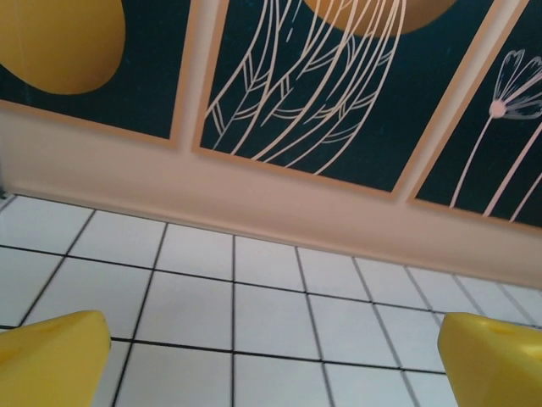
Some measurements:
> For this image, determine the depth of the back wall seen at x=253, y=203. I need it in centimetres. No need to be exact. Just the number.
53
> In this photo, does point x=77, y=388 lie less than 19 centimetres from the point the shot was taken from?
yes
> Who is nearer to the camera, point x=459, y=18 or point x=495, y=167?
point x=459, y=18
> Depth estimate for point x=40, y=57, please. I need it in centimetres. No need to be exact. Just the number.
40
> Is it point x=314, y=48 or point x=244, y=153 that's closer to the camera?
point x=314, y=48
> Is point x=185, y=259 nearer than 67 centimetres to the camera or not?
yes
> What distance separates point x=459, y=18 from the back wall seen at x=253, y=203 in centimetres? No need to be exact. Just the number.
37
